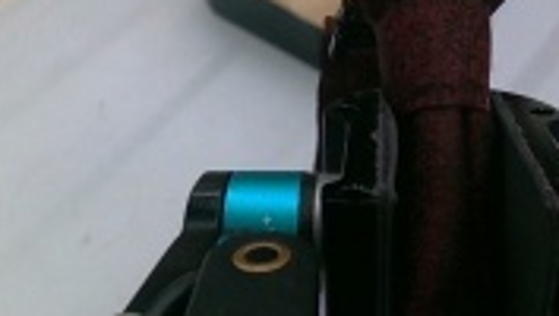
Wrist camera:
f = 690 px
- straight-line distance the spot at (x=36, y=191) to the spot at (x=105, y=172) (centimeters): 2.7
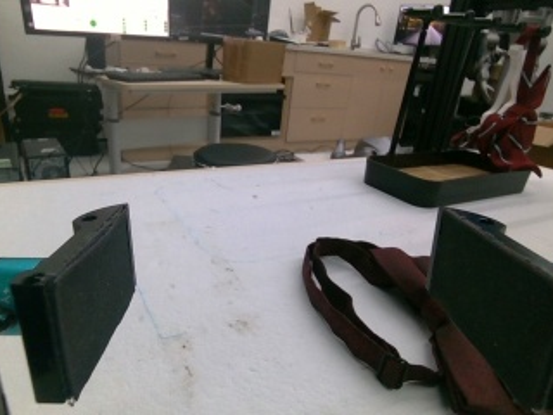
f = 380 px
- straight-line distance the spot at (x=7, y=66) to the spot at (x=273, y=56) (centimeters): 192.5
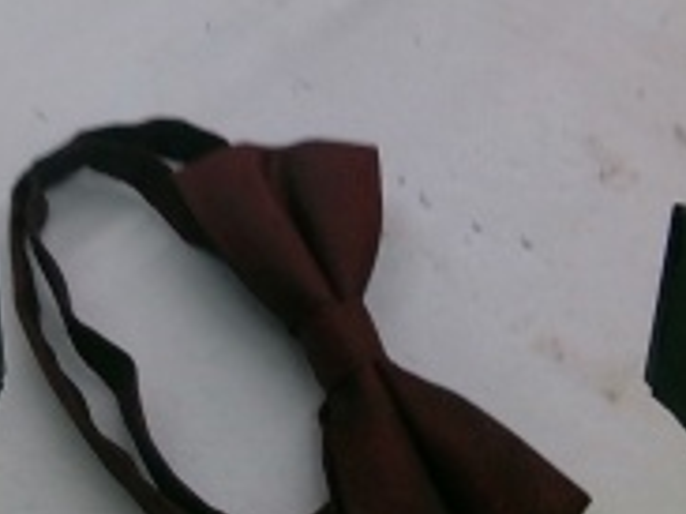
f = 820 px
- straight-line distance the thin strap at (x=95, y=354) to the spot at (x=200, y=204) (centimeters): 4.5
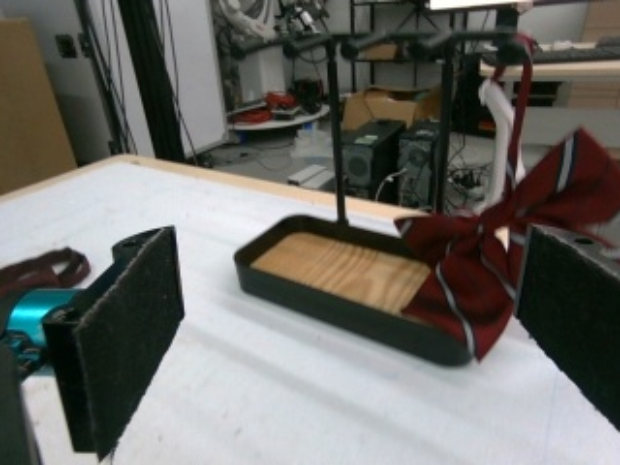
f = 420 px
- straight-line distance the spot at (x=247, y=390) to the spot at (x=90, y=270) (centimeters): 22.5
